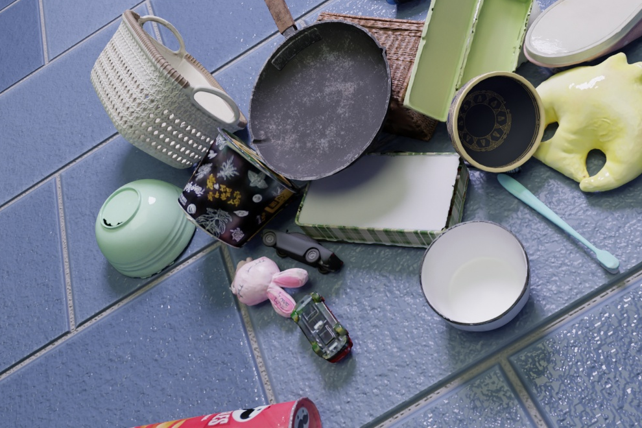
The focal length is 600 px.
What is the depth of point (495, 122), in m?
0.66
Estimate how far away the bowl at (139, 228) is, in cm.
85.0
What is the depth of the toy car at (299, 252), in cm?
74.2
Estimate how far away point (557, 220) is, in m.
0.65
